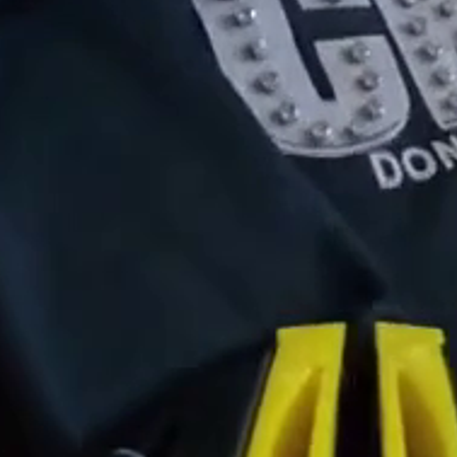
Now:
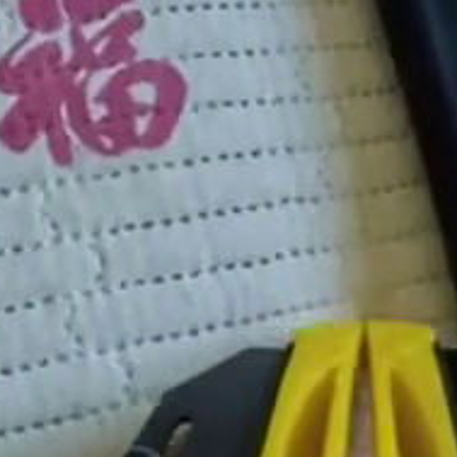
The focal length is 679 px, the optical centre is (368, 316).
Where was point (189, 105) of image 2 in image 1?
out of view
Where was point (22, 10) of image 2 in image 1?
out of view
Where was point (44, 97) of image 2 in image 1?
out of view
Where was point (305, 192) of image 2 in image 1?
out of view
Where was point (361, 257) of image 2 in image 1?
out of view
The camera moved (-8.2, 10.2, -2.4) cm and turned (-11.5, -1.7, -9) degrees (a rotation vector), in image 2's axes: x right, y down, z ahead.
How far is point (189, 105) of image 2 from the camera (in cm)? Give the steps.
In image 1: out of view, so can't triangulate
Depth ≈ 15.0 cm
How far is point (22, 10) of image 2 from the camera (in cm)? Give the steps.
In image 1: out of view, so can't triangulate
Depth ≈ 13.5 cm
